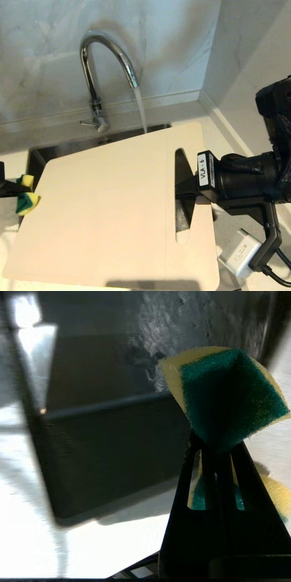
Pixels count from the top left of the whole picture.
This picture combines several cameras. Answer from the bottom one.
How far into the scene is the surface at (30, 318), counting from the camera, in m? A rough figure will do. 0.37 meters
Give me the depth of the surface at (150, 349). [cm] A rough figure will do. 43 centimeters
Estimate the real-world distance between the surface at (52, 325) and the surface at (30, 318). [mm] 26 millimeters
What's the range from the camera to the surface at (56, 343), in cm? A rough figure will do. 39 centimeters
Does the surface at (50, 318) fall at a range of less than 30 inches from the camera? yes
